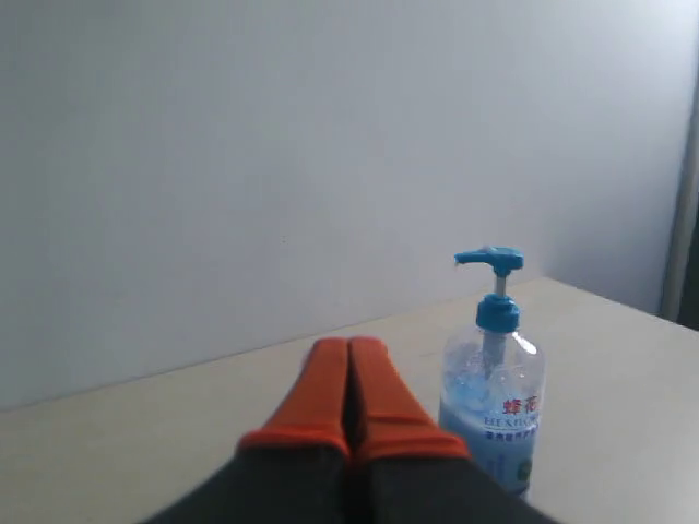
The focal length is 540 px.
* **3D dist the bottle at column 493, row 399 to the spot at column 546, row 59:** 78.2 centimetres
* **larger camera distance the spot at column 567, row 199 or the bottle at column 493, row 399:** The spot at column 567, row 199
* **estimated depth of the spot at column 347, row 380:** 9.6 centimetres
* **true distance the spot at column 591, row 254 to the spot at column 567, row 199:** 18.6 centimetres
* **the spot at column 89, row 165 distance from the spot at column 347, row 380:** 62.2 centimetres
